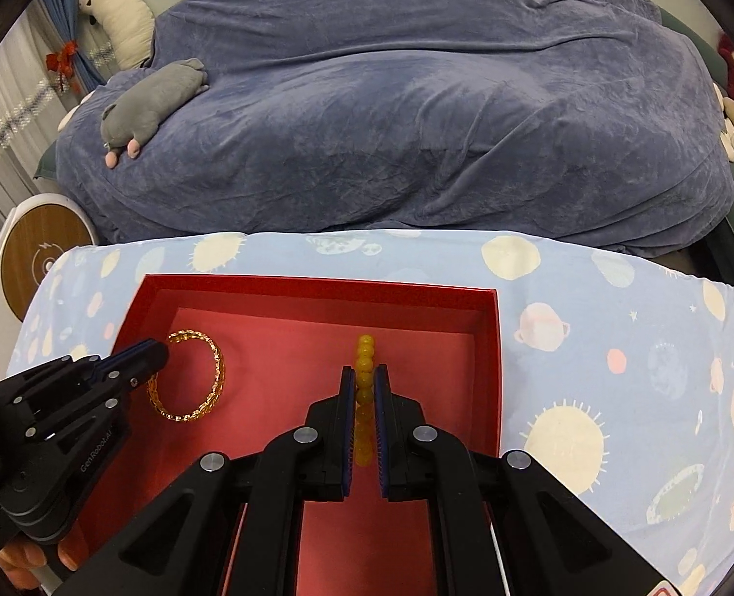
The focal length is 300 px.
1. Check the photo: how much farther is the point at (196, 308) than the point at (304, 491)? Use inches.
5.9
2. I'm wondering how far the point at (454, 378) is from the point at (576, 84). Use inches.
31.0
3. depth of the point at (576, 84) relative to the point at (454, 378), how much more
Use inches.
11.4
